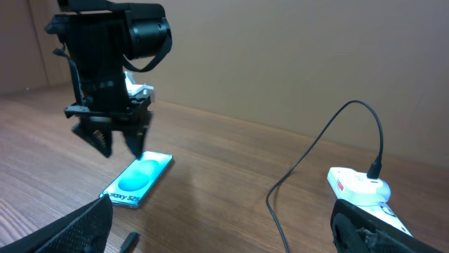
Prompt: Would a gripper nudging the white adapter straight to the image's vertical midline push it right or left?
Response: Left

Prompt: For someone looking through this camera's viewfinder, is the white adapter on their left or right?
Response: Right

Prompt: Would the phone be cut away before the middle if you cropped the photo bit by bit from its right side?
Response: No

